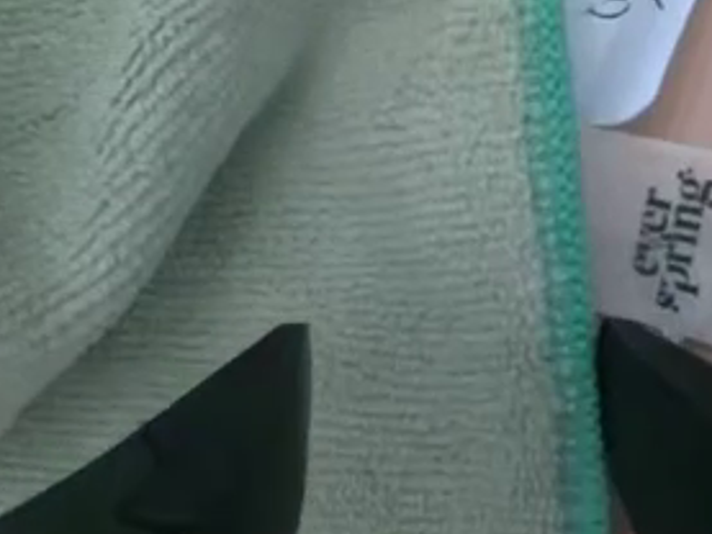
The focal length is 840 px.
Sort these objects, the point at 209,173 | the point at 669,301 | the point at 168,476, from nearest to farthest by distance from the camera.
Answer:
the point at 168,476, the point at 669,301, the point at 209,173

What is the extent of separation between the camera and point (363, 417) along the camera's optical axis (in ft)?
0.360

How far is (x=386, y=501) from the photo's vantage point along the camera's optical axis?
0.353 ft

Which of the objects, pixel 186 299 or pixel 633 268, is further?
pixel 186 299

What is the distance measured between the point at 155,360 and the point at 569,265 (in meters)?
0.063

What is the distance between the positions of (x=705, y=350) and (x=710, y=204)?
0.055 ft

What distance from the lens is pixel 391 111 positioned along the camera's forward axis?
11.2 cm

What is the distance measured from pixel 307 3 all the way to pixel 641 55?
0.148ft

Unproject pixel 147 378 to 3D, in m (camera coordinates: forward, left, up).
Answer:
(0.127, 0.031, -0.017)

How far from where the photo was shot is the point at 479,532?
0.339 ft

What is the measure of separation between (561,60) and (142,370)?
0.075 m

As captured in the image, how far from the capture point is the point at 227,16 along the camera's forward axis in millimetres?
109

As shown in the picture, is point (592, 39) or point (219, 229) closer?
point (592, 39)

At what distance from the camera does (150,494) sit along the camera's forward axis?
6.4 cm

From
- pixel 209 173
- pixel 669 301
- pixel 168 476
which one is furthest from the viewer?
pixel 209 173

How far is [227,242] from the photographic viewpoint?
123mm

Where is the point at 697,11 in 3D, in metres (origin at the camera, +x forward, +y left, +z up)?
(0.098, -0.041, 0.031)

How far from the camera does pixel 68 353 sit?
0.119 m

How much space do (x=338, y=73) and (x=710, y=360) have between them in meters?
0.062

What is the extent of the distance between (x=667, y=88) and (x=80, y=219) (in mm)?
78

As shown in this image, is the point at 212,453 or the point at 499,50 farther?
the point at 499,50

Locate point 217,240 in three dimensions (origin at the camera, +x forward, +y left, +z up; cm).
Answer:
(12.4, 2.0, 0.4)

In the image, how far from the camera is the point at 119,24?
0.116 meters
